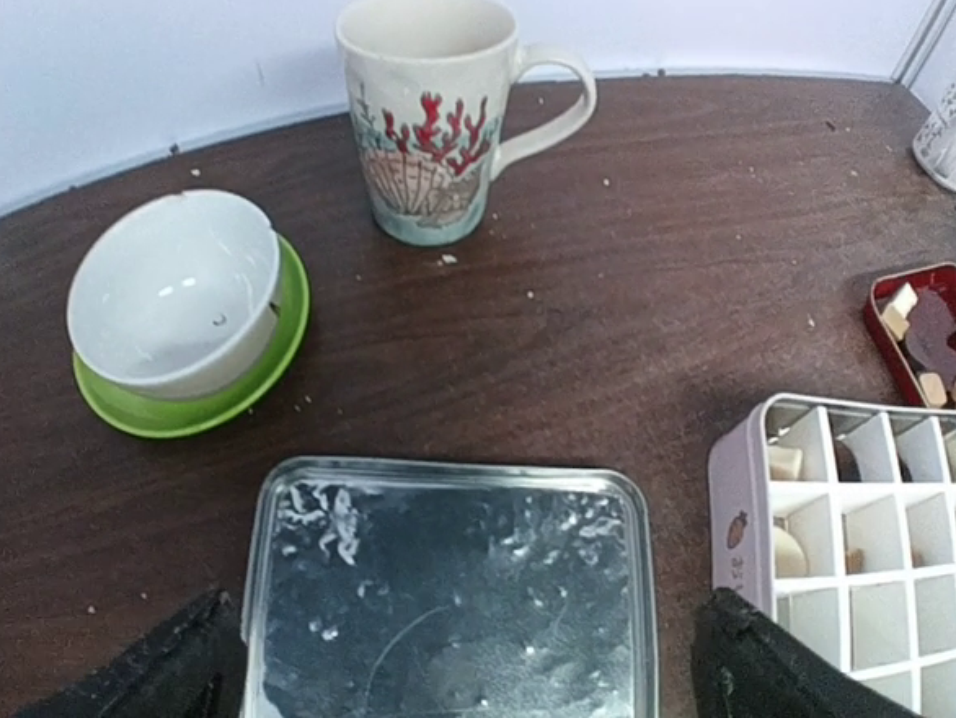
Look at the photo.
For the green saucer @ column 146, row 416 versus the white bowl @ column 175, row 289 in the camera frame, the vertical direction is down.
The horizontal direction the metal lid must move in the image to reach the white bowl @ column 175, row 289 is left.
If the green saucer @ column 146, row 416 were picked up and set down at the mug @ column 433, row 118, it would have traveled across the image to the right.
